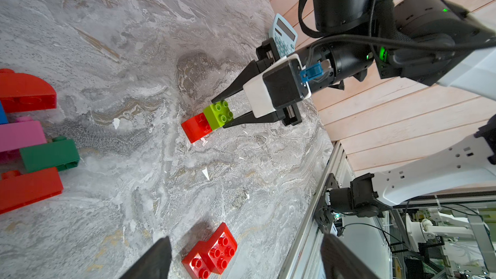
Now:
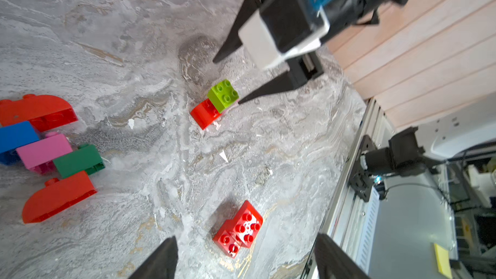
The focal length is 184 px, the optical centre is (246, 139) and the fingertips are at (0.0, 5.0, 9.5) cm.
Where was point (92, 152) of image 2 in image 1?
[70, 148]
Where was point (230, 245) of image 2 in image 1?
[201, 269]
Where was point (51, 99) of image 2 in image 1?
[32, 80]
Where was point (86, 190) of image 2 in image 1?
[52, 190]
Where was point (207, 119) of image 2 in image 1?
[197, 134]
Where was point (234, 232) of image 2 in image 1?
[208, 255]
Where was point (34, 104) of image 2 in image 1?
[9, 82]
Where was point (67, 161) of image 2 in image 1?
[38, 154]
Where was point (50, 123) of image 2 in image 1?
[22, 105]
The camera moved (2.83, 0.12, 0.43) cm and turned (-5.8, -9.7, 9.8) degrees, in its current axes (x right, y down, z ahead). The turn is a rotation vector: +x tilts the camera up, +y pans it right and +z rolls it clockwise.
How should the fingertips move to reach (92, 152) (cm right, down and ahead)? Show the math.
In image 1: (70, 148)
Lens distortion: small
Corrected for the turn = (70, 148) rotated by (5.8, 9.7, -9.8) degrees = (124, 153)
Parallax in x = 124 - 92 = 32 px
Pixels from centre = 124 - 246 = -122 px
Depth = (focal length * move right - pixels from centre * move ahead) / parallax = (184 * 2.83 - (-122) * 0.43) / 32 = (520.72 - (-52.46)) / 32 = 573.18 / 32 = 17.9 cm
Right of the camera = (x - centre x) * depth / focal length = (92 - 246) * 17.9 / 184 = -15.0 cm
Down from the camera = (y - centre y) * depth / focal length = (152 - 139) * 17.9 / 184 = 1.3 cm
Offset = (right, down, depth) - fingertips = (-15.0, 1.3, 17.9) - (0.0, 5.0, 9.5) = (-15.0, -3.7, 8.4) cm
Between the fingers? no
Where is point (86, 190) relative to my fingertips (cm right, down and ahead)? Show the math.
In image 1: (52, 190)
Lens distortion: small
Corrected for the turn = (52, 190) rotated by (5.8, 9.7, -9.8) degrees = (120, 189)
Parallax in x = 120 - 86 = 34 px
Pixels from centre = 120 - 246 = -126 px
Depth = (focal length * move right - pixels from centre * move ahead) / parallax = (184 * 2.83 - (-126) * 0.43) / 34 = (520.72 - (-54.18)) / 34 = 574.9 / 34 = 16.9 cm
Right of the camera ≈ -14.8 cm
Down from the camera ≈ 4.4 cm
Offset = (right, down, depth) - fingertips = (-14.8, 4.4, 16.9) - (0.0, 5.0, 9.5) = (-14.8, -0.6, 7.4) cm
Between the fingers? no
